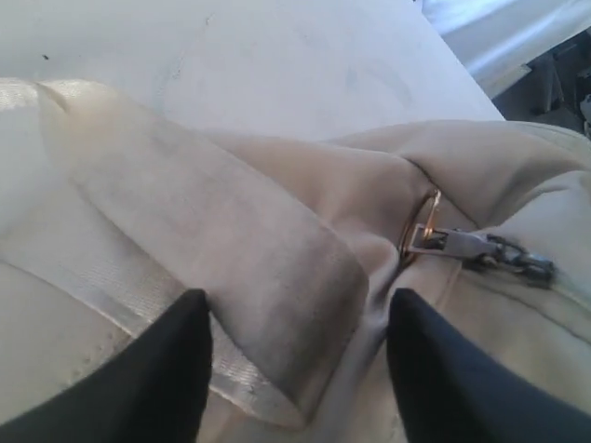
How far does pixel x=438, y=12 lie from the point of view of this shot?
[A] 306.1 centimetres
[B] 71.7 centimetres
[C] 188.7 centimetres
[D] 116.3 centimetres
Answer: [C] 188.7 centimetres
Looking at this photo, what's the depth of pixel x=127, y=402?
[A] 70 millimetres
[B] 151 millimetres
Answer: [A] 70 millimetres
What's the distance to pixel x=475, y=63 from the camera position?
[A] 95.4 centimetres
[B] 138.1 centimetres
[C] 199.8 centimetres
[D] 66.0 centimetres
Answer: [C] 199.8 centimetres
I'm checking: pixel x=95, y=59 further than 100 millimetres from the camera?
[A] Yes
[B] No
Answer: [A] Yes
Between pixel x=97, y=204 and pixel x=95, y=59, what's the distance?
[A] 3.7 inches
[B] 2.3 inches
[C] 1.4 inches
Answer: [A] 3.7 inches
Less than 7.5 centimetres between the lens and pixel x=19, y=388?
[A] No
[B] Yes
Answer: [A] No
